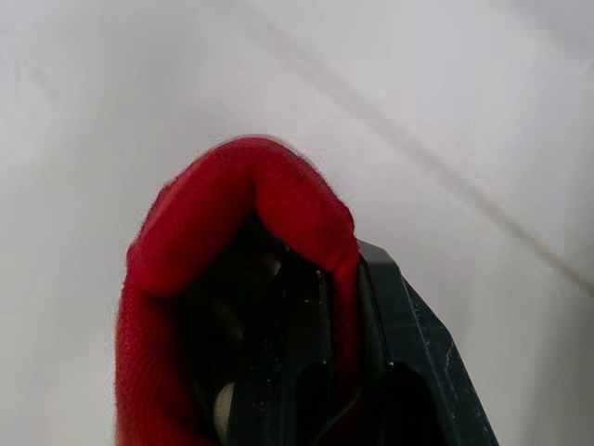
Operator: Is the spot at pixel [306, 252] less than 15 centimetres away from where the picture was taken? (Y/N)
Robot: Y
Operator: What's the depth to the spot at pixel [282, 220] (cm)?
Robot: 6.9 centimetres
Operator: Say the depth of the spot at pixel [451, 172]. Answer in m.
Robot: 0.195 metres
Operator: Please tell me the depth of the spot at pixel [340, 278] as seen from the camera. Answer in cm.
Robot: 7.0 centimetres
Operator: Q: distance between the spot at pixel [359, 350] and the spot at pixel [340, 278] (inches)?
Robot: 0.5 inches
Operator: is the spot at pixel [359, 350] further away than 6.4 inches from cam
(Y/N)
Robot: N
